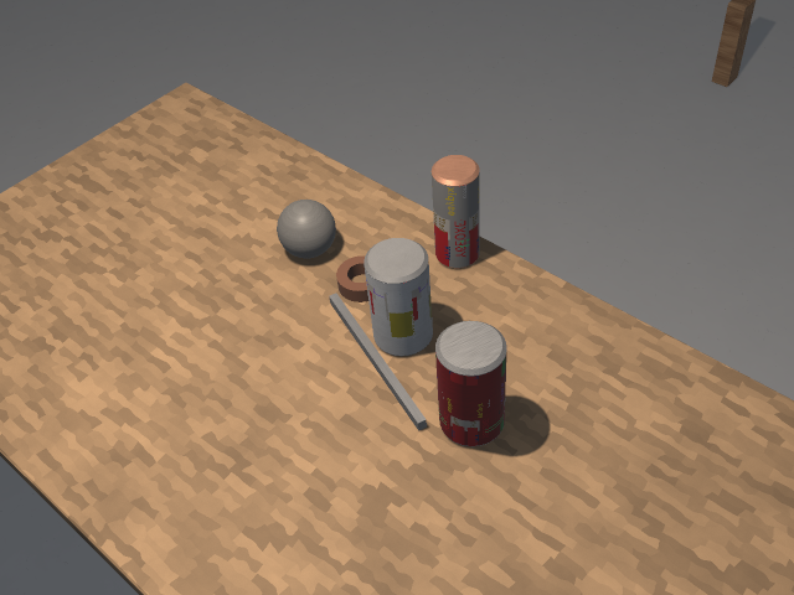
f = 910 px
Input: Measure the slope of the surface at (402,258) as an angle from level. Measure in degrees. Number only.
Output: 0
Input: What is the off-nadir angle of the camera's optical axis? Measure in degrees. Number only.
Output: 43
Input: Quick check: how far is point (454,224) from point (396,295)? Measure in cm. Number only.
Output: 14.8
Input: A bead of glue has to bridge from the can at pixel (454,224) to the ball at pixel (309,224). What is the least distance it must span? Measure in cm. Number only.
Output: 11.9
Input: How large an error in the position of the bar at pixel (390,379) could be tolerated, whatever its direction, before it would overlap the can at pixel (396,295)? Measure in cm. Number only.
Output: 0.6
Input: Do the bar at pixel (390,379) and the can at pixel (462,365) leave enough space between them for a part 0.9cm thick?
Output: yes
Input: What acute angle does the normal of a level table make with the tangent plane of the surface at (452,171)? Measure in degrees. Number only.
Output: 90
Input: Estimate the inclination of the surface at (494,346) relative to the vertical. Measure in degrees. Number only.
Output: 90
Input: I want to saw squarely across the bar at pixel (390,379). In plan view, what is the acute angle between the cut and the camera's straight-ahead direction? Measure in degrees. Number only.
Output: 61
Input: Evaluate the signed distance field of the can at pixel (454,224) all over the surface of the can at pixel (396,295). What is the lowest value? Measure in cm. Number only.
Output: 8.1
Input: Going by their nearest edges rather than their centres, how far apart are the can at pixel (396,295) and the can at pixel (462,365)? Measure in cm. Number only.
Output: 7.3
